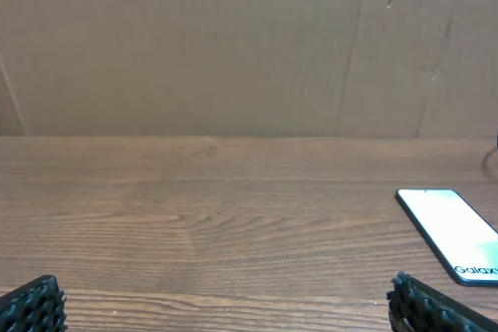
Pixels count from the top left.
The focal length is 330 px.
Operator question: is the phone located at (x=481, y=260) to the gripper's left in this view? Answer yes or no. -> no
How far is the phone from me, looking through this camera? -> about 30.9 cm
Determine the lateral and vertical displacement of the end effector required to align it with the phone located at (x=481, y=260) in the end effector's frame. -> right by 25.5 cm, down by 13.4 cm
